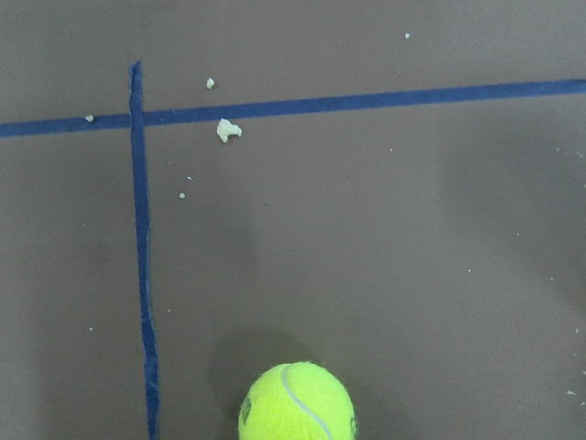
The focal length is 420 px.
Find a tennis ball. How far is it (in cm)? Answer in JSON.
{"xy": [296, 402], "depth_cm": 23.1}
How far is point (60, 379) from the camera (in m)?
0.291
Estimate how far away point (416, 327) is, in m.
0.285
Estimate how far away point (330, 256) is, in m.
0.287
